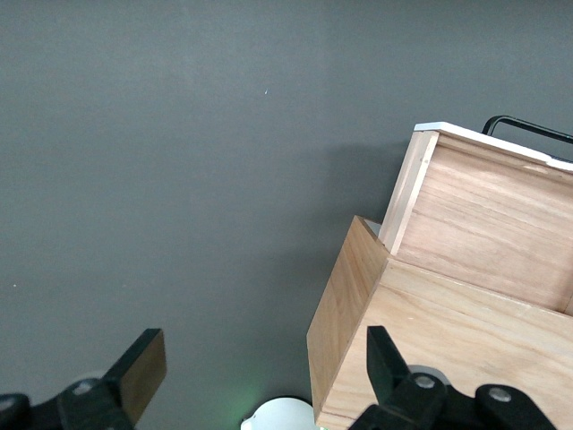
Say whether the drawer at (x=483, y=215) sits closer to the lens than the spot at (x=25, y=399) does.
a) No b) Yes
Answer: a) No
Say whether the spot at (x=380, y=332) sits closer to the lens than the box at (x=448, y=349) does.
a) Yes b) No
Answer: a) Yes
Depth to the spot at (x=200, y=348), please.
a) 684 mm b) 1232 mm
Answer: a) 684 mm
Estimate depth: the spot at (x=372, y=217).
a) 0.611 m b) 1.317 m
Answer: a) 0.611 m
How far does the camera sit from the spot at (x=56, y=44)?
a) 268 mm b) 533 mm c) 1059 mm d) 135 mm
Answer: b) 533 mm
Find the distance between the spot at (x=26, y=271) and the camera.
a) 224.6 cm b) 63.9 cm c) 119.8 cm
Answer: b) 63.9 cm
